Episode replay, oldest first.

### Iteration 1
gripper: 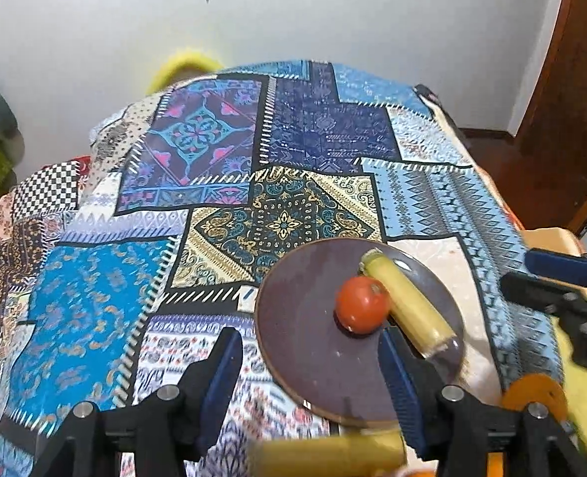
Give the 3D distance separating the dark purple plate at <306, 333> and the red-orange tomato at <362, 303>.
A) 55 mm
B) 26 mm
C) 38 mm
A

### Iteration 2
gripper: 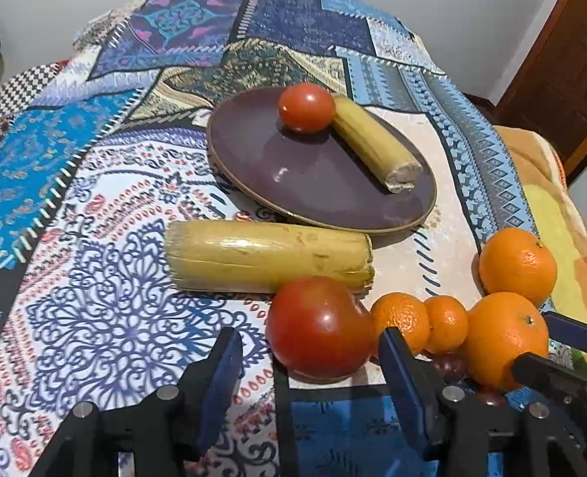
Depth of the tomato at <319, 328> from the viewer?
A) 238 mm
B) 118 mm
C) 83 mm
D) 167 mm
B
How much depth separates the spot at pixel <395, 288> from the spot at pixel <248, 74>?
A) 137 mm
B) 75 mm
A
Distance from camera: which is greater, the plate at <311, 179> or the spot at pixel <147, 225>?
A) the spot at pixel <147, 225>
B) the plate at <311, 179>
B

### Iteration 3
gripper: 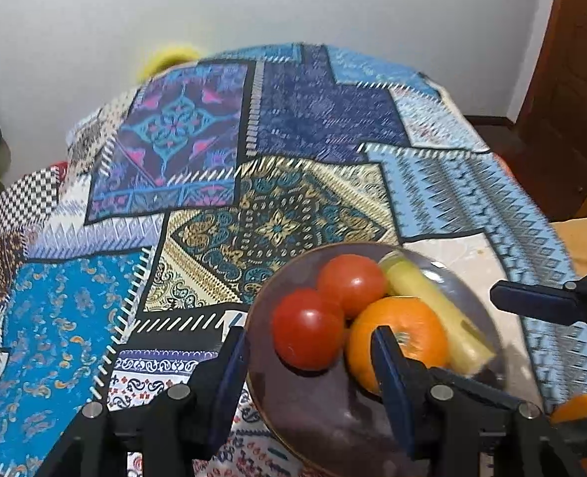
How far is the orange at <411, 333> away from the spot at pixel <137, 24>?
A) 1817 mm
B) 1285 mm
B
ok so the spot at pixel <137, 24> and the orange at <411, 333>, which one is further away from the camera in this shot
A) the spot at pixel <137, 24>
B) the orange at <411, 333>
A

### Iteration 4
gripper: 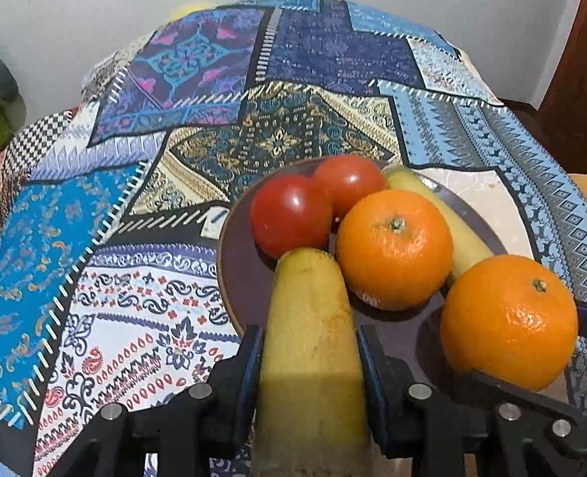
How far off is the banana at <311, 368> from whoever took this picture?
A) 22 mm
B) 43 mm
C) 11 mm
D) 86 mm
D
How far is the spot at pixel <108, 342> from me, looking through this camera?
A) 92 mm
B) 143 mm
B
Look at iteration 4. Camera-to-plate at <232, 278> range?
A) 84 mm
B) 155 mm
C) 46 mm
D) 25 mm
B
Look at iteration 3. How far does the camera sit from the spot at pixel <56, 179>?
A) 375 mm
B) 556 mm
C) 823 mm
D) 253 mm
B
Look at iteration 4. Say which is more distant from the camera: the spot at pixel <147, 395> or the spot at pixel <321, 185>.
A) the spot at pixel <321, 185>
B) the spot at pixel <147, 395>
A
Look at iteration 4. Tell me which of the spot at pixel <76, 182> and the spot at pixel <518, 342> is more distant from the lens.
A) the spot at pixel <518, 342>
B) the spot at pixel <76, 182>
B
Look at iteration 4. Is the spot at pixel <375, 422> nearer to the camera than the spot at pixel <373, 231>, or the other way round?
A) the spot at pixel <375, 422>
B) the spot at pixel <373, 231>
A
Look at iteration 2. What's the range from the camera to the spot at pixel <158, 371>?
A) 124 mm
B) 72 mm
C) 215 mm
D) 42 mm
A
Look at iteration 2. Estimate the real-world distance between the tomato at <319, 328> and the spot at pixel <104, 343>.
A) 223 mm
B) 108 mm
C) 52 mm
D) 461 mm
B
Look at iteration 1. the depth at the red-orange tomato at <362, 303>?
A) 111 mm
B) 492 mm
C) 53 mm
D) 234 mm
D
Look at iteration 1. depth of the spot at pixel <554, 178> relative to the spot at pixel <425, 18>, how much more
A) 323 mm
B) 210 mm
A
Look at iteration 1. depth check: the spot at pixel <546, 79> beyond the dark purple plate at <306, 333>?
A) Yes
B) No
A
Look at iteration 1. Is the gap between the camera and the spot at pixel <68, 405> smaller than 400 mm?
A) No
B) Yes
B
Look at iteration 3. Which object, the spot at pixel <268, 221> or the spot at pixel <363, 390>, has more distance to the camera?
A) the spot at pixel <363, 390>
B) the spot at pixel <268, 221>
B
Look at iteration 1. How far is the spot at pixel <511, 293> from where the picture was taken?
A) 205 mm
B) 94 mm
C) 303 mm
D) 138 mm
D
